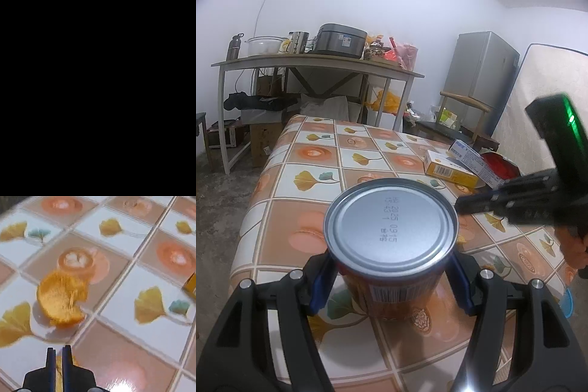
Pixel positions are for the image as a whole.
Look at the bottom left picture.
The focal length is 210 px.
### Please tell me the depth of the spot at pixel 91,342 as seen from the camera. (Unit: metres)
roughly 0.183 metres

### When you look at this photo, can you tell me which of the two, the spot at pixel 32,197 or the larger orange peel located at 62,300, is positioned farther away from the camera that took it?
the spot at pixel 32,197

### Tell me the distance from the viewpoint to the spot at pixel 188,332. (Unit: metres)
roughly 0.203 metres

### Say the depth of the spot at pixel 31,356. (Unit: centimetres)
roughly 16.6 centimetres

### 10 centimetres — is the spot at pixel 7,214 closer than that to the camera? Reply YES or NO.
NO

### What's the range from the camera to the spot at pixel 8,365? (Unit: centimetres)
roughly 15.7 centimetres

